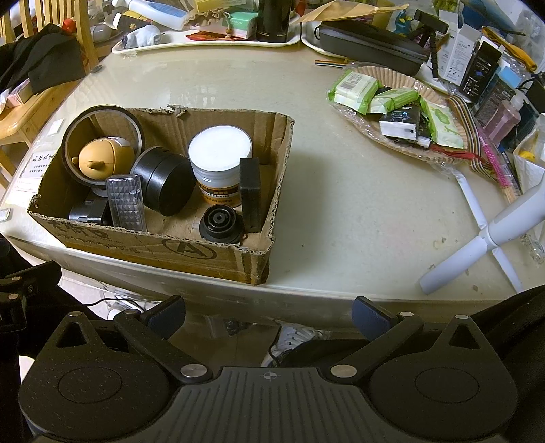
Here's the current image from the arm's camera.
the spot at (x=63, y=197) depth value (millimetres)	199
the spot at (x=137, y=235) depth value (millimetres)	154
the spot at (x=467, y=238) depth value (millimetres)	260
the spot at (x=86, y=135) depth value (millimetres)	218
